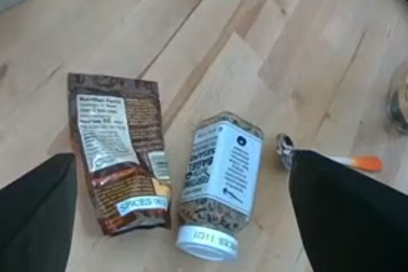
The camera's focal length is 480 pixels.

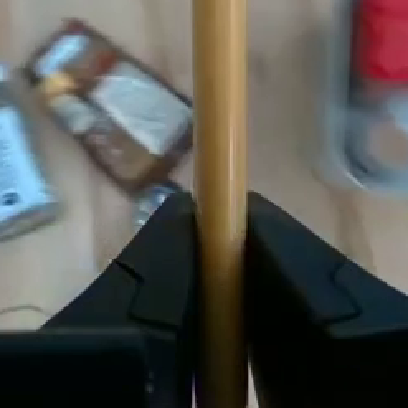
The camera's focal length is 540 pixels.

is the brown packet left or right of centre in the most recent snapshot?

Left.

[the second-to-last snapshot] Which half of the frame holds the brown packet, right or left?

Left.

